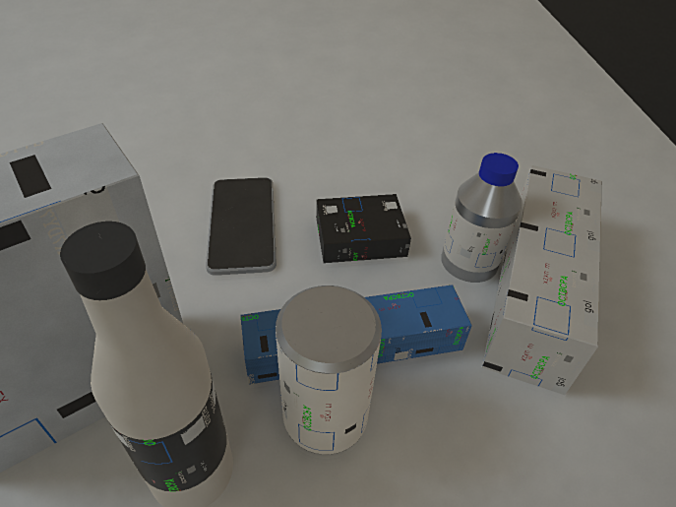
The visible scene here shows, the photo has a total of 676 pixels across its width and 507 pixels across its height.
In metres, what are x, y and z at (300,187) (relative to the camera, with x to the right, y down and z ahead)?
(-0.044, -0.077, 0.601)

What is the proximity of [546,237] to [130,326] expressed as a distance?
35.7 cm

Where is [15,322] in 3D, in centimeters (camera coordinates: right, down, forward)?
(-18.8, 4.0, 29.7)

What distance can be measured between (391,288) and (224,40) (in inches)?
23.11

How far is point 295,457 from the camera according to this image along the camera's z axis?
1.267 ft

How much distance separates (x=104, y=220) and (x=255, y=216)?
267mm

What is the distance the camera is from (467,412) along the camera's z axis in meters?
0.416

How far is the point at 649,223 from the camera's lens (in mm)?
578

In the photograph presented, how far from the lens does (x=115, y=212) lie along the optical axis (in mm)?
291

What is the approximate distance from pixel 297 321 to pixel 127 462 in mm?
179

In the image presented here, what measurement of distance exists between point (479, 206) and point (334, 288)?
0.178 meters

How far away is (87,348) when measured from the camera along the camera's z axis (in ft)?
1.129

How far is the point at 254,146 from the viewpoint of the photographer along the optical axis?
65.5 cm

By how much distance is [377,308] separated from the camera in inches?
17.17

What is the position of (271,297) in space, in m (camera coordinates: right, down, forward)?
(-0.063, 0.042, 0.488)

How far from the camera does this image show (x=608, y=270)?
528 millimetres

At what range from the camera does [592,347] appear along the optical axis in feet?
1.251

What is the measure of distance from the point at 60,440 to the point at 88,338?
106 millimetres
